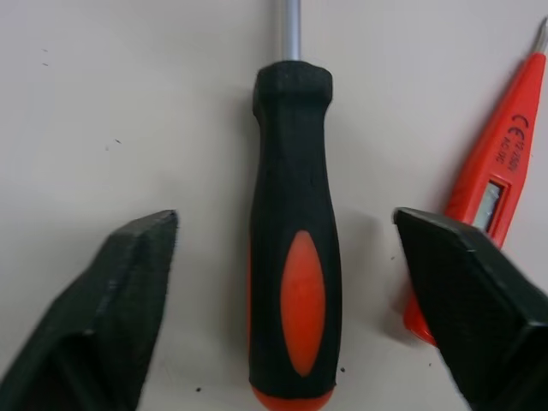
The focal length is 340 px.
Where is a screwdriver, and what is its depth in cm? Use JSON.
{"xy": [294, 265], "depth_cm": 8.7}
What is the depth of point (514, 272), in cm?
6.2
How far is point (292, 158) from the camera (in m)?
0.093
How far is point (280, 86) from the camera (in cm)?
9.6
